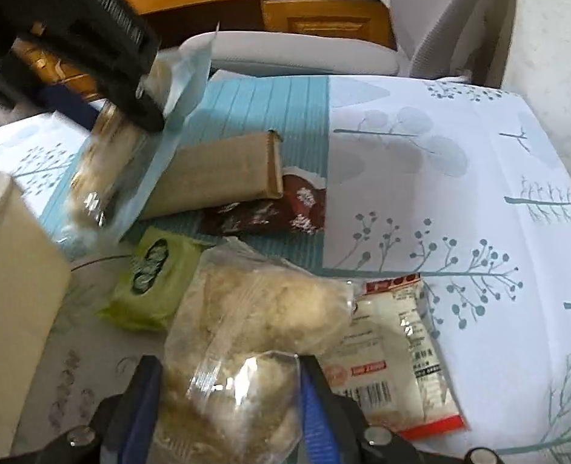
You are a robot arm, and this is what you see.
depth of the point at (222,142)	25 centimeters
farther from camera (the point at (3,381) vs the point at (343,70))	the point at (343,70)
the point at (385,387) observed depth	16 centimeters
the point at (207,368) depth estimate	11 centimeters
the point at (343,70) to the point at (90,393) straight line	35 centimeters
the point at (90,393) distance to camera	17 centimeters
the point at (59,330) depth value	20 centimeters
